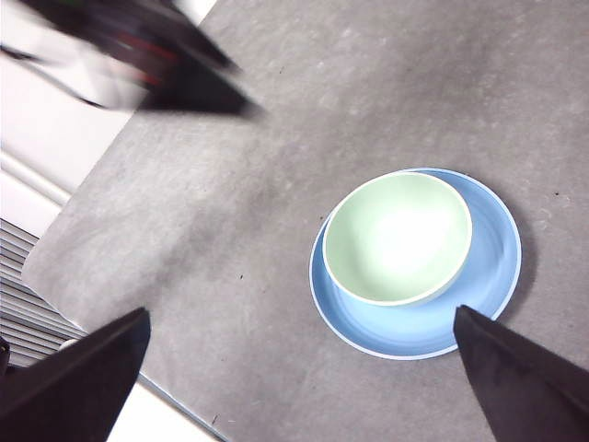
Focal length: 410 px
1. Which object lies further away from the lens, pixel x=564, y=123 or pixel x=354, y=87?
pixel x=354, y=87
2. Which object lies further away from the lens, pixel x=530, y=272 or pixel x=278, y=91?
pixel x=278, y=91
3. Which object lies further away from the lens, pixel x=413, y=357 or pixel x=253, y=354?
pixel x=253, y=354
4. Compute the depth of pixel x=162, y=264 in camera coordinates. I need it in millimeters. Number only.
575
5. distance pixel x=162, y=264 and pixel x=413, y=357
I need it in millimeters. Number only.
370
